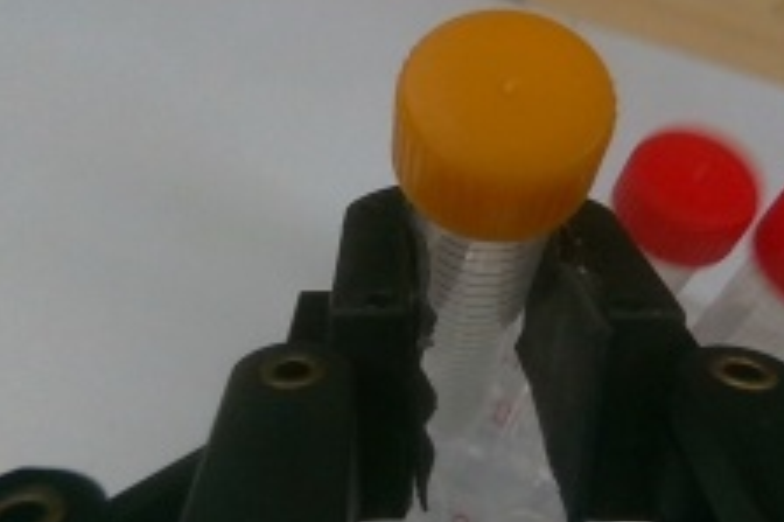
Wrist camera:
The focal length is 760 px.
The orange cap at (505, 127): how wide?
1.6 centimetres.

